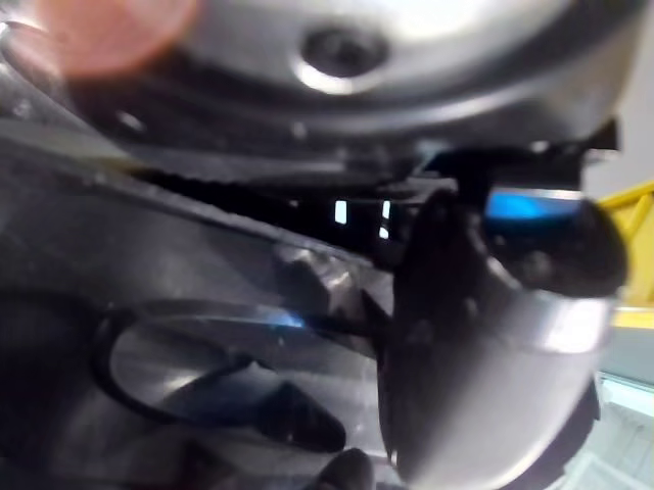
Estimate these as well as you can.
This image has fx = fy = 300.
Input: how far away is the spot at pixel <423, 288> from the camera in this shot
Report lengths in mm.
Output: 64
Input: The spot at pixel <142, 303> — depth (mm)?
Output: 124
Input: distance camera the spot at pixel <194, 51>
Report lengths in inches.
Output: 2.0
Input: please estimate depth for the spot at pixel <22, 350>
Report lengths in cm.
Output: 10.2
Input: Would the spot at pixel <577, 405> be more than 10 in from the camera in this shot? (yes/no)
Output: no
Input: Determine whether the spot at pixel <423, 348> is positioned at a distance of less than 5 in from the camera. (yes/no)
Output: yes
